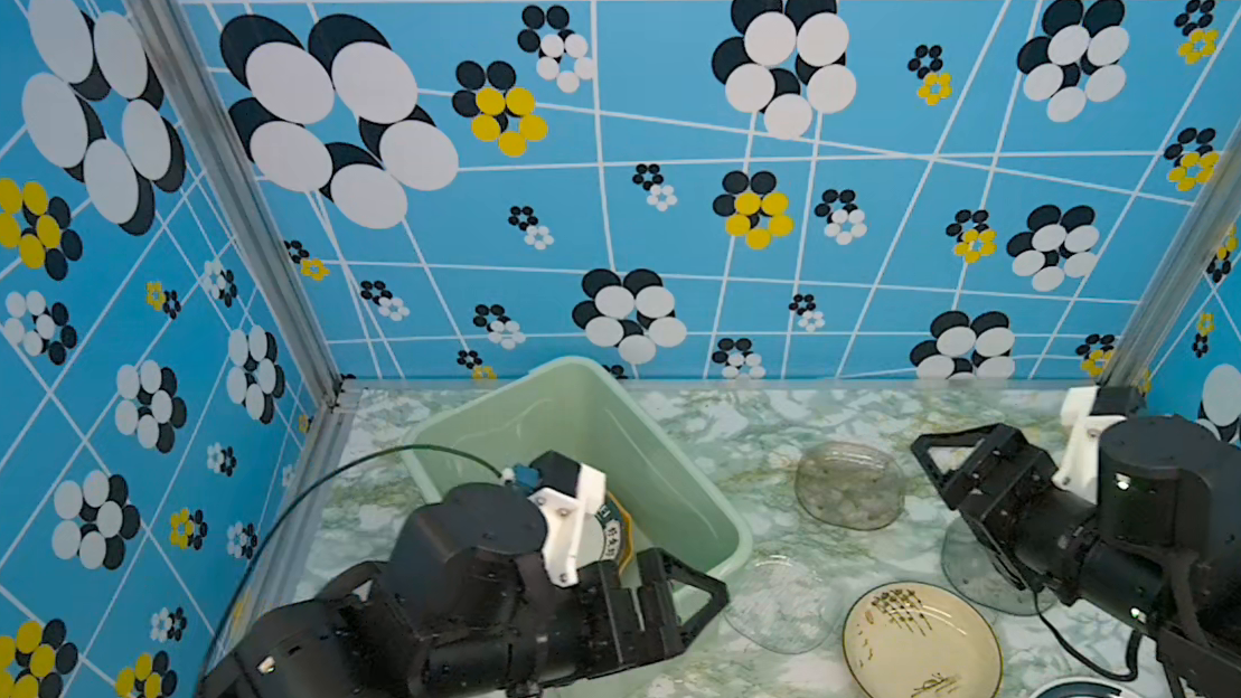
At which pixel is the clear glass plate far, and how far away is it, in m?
(854, 484), 1.114 m
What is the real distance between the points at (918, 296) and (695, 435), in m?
0.37
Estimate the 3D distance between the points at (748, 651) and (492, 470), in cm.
52.3
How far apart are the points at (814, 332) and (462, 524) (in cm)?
89.0
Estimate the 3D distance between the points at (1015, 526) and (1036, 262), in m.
0.69
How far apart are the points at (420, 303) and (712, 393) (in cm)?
43.6
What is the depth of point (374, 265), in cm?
110.8
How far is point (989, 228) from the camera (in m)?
1.07
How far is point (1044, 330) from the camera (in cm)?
119.9
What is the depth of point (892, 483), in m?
1.11
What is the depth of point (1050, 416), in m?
1.18
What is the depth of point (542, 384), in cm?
97.6
